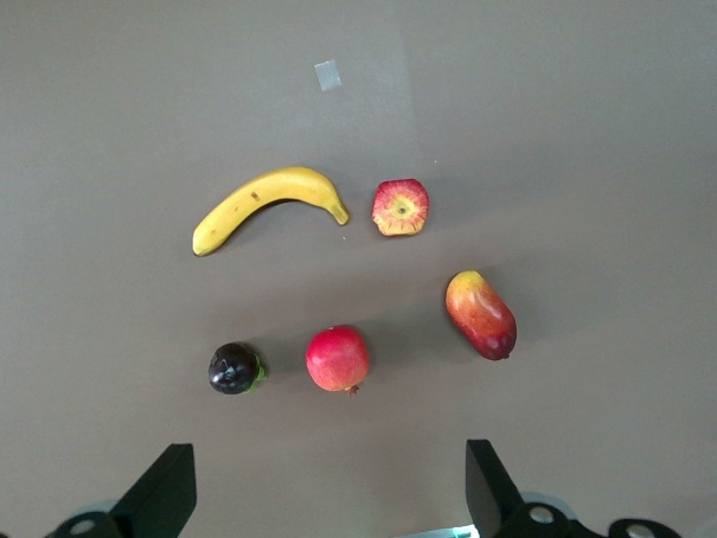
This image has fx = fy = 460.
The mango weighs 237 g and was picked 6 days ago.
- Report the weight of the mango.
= 237 g
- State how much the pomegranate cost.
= Can't tell from the photo.
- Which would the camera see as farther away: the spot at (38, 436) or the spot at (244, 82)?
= spot at (38, 436)
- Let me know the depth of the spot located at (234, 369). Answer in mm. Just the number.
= 551
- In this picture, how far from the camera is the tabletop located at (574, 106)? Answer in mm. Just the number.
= 545
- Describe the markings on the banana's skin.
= The banana's skin has a few small brown spots.
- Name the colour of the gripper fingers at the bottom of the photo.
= Black
